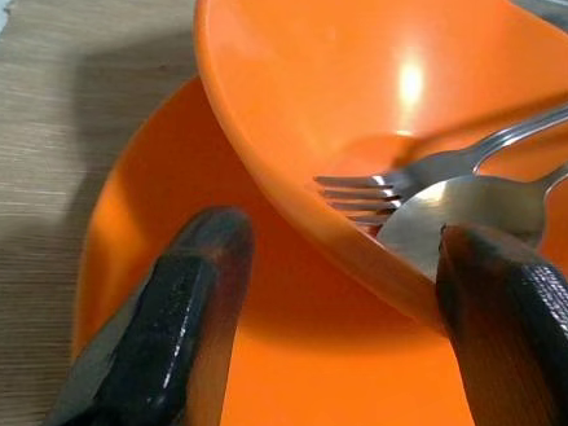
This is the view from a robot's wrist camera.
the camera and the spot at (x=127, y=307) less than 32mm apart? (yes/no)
No
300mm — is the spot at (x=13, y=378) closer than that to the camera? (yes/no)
Yes
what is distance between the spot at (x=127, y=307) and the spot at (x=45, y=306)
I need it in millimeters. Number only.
85
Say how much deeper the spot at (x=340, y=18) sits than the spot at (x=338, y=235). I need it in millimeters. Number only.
87
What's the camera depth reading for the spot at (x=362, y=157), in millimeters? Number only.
203
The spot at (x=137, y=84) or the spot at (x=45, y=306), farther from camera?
spot at (x=137, y=84)
